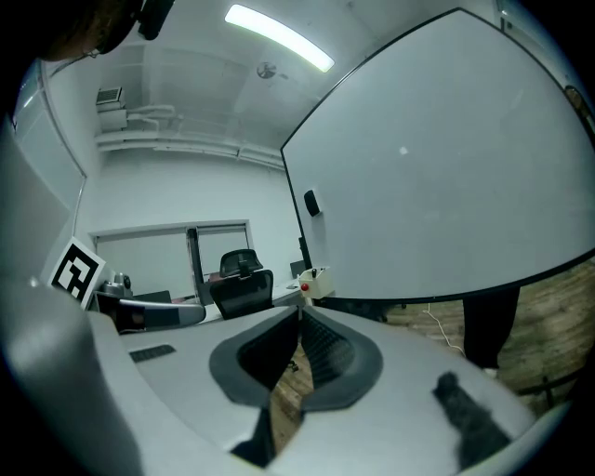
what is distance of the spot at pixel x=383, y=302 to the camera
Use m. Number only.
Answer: 0.41
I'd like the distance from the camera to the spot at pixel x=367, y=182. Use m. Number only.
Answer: 0.42
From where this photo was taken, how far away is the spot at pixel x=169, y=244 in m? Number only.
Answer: 1.42
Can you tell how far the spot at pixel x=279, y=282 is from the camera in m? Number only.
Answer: 2.10
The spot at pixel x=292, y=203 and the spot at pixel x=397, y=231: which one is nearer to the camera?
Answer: spot at pixel x=397, y=231
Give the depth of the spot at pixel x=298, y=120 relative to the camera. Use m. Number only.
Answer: 2.26
